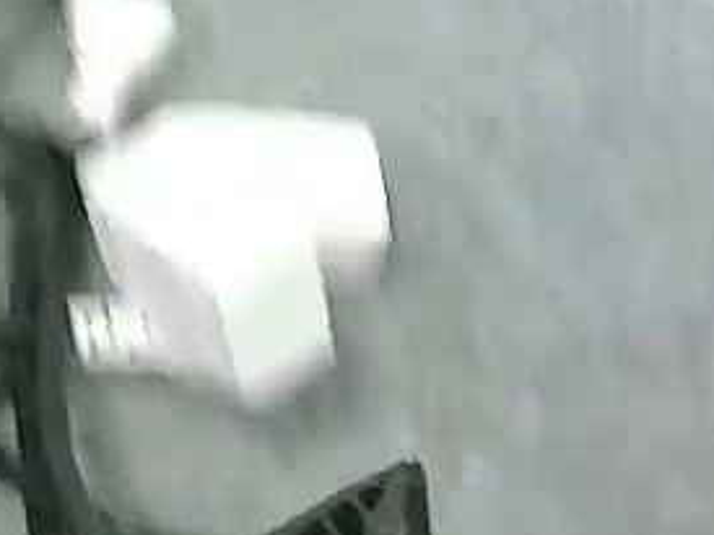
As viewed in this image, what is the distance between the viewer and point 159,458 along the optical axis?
236 millimetres

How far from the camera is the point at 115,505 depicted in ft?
0.742

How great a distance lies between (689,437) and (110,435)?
142 mm

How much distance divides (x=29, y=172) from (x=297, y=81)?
0.085m

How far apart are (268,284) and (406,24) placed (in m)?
0.138

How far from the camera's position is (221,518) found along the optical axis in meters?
0.232

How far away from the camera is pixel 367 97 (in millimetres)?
333

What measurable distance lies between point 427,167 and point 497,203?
22 millimetres

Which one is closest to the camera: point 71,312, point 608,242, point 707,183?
point 71,312

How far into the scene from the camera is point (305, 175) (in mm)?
279

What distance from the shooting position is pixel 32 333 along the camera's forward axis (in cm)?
23.9

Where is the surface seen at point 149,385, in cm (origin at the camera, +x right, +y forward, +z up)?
(-4.2, 24.6, -2.4)

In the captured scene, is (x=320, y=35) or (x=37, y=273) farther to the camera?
(x=320, y=35)

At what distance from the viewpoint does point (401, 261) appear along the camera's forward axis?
29.7cm

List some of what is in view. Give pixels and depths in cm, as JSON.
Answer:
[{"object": "socket", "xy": [232, 250], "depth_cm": 25.1}]

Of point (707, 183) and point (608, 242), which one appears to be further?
point (707, 183)

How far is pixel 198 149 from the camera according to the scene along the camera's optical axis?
0.273m

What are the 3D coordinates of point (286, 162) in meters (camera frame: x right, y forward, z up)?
(-0.016, 0.279, 0.025)
